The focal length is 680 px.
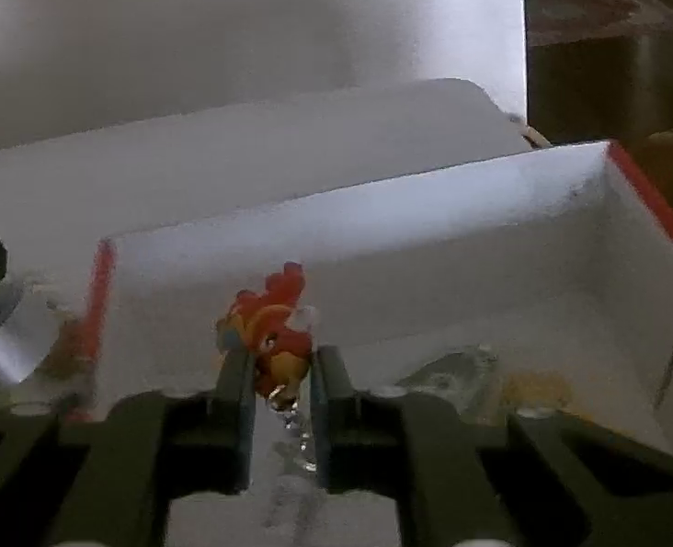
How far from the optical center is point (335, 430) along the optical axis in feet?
0.329

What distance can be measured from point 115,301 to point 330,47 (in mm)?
1051

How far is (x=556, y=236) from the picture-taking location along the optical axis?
0.372m

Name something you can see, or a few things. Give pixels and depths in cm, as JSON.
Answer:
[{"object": "small red-orange toy keychain", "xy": [269, 330], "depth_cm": 14.2}, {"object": "open box", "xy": [346, 256], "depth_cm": 36.4}]

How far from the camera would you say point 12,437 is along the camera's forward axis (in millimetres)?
79

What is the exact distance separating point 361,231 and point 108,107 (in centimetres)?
108.5

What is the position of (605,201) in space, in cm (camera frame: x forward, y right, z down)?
(35.3, 14.7, -3.6)

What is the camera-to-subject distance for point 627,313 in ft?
1.146

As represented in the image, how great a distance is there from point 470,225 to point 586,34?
7.619ft

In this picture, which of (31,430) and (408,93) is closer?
(31,430)

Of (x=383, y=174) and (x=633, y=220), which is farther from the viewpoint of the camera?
(x=383, y=174)

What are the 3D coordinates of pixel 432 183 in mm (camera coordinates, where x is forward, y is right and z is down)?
(343, 49, -45)

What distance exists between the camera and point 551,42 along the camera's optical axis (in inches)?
91.52

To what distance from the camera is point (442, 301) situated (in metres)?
0.392

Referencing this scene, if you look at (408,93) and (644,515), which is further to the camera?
(408,93)

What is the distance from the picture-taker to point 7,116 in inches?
49.68

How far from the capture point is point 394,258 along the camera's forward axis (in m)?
0.369

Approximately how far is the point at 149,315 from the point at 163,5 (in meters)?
0.980
